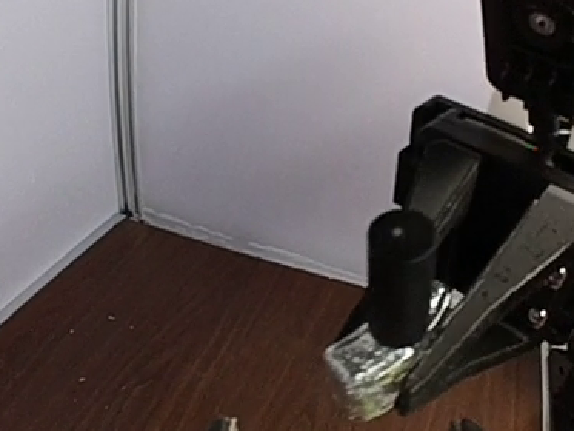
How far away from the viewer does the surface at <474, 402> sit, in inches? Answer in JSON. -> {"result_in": 22.9}
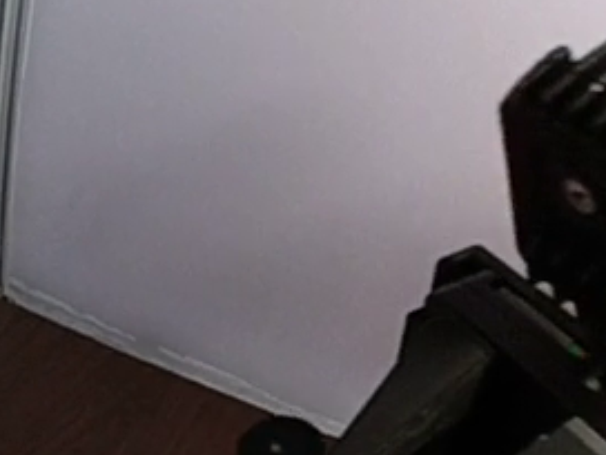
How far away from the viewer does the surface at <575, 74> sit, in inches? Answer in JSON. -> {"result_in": 4.6}
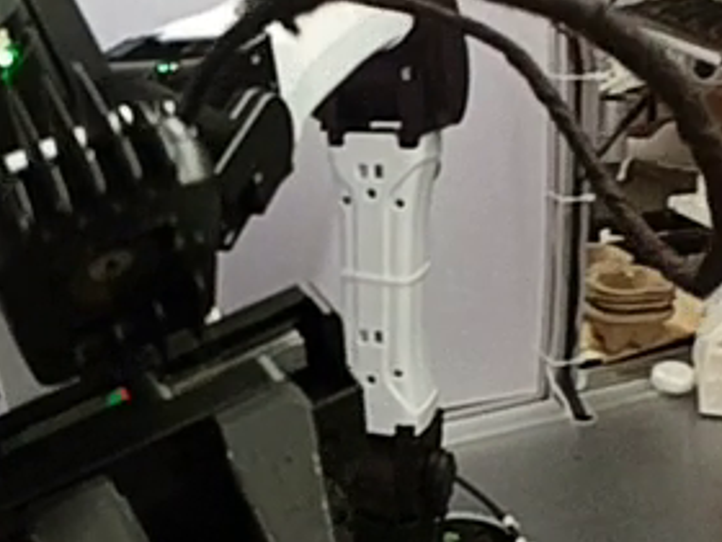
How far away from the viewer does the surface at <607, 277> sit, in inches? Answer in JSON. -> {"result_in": 38.8}
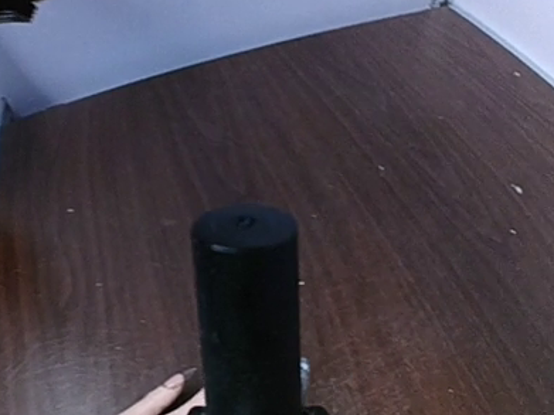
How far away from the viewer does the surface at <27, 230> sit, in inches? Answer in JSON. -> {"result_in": 17.6}
